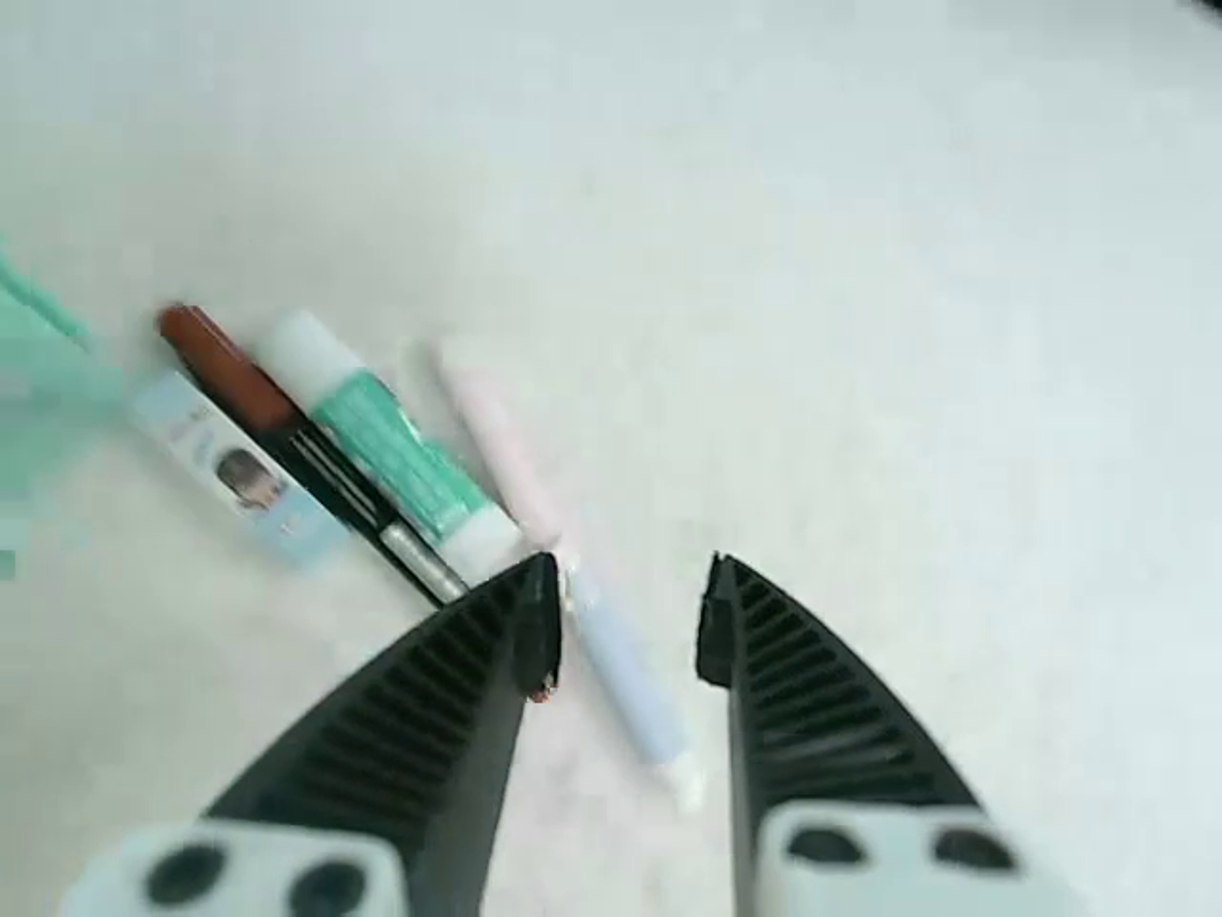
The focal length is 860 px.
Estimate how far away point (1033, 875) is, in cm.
7.3
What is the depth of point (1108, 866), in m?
0.245
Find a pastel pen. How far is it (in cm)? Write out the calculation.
Location: (604, 635)
Endpoints: (444, 346), (698, 806)
Size in the image = √((698 - 444)² + (806 - 346)²) = 525 px
Real size ≈ 14.6 cm
Distance from the camera = focal length · real size / size in the image = 860 · 14.6 / 525 = 23.9 cm
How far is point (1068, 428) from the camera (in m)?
0.269
